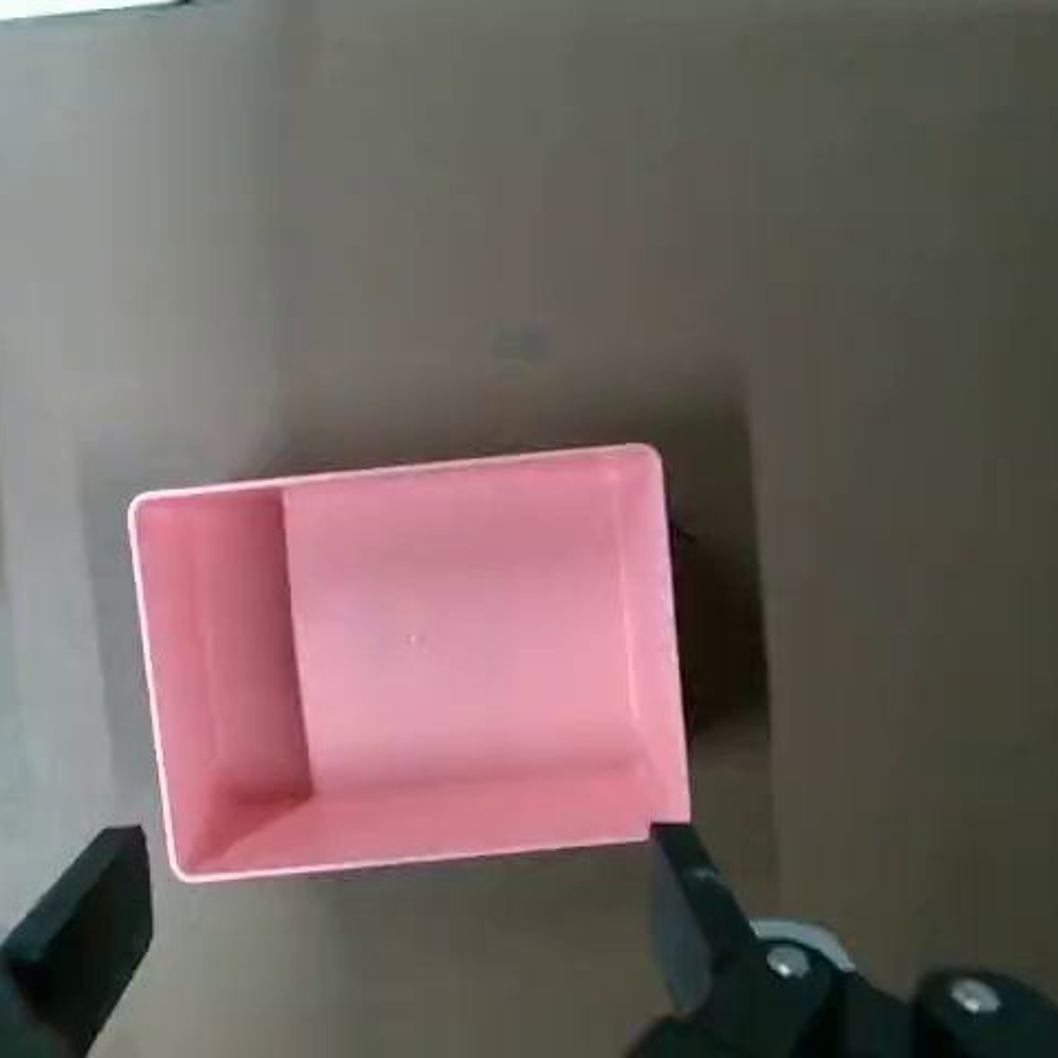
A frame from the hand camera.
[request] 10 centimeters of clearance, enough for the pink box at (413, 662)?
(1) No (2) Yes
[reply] 1
